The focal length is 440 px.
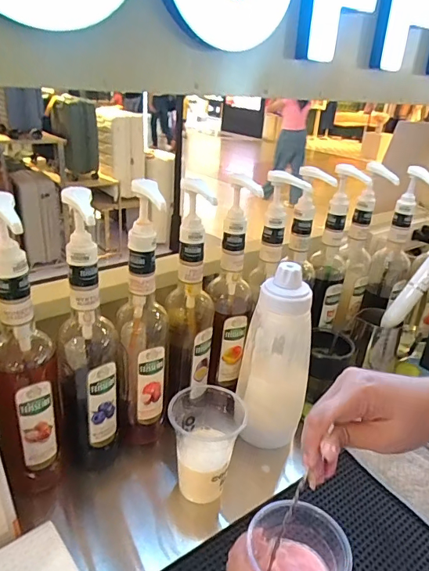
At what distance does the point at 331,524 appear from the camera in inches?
16.61

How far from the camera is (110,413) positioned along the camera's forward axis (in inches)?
21.79

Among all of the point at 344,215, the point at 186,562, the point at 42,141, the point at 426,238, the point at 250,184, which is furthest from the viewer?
the point at 42,141

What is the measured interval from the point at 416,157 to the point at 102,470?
1235mm

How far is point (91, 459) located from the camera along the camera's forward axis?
23.08 inches

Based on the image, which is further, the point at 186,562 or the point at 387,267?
the point at 387,267

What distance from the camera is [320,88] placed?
691 mm

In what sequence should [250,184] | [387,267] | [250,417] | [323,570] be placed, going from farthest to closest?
[387,267] > [250,417] > [250,184] > [323,570]

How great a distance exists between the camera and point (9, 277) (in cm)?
42.7

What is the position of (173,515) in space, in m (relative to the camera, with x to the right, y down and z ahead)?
(-0.053, 0.295, 0.557)

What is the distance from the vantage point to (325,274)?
760mm

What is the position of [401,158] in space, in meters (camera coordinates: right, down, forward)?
(0.574, -0.389, 1.331)

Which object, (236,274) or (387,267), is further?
(387,267)

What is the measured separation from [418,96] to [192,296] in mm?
714

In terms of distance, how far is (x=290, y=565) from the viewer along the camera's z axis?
0.431 m

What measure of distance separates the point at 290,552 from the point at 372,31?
778mm

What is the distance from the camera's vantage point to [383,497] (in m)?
0.561

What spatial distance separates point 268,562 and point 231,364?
0.942 ft

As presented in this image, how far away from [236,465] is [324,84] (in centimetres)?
58.8

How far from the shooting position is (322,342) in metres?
0.748

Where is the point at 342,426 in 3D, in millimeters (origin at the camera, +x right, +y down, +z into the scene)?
(97, 107, 329)

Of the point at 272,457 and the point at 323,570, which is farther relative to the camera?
the point at 272,457

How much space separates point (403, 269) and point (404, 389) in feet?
1.861
